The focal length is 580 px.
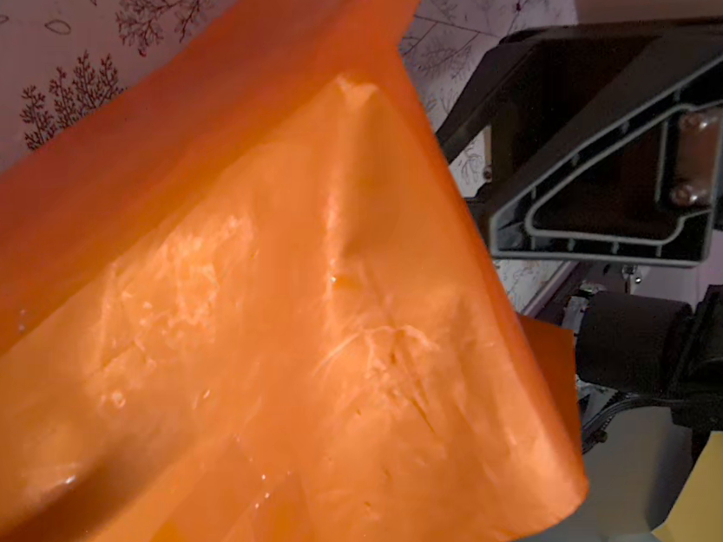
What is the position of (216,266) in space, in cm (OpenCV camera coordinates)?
(-2.7, -0.1, 10.7)

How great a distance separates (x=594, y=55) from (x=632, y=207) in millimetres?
51

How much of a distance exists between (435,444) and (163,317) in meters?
0.08

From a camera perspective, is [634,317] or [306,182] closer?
[306,182]

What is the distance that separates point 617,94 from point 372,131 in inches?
4.23

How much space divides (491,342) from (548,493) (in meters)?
0.05

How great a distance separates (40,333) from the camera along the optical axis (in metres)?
0.09

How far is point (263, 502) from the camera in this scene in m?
0.13

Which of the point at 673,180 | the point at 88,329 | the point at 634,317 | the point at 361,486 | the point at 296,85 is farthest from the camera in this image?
the point at 634,317

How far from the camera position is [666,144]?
21.1cm

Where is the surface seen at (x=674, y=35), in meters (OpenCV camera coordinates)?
(0.087, -0.065, 0.211)

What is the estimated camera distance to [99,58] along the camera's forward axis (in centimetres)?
17.0

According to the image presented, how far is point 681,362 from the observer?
42.7 cm

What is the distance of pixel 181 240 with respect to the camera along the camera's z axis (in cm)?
10.1

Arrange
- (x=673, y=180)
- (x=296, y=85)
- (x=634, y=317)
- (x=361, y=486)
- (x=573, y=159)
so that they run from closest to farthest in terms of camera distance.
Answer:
(x=296, y=85) < (x=361, y=486) < (x=573, y=159) < (x=673, y=180) < (x=634, y=317)

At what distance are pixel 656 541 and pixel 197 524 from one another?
0.83m

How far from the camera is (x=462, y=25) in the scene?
337 mm

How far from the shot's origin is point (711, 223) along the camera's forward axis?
0.720 feet

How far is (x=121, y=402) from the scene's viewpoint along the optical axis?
99mm

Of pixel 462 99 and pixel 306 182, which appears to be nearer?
pixel 306 182

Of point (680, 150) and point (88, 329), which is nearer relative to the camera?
point (88, 329)

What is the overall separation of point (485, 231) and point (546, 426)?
0.177 feet

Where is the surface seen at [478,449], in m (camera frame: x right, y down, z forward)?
(0.026, 0.041, 0.156)
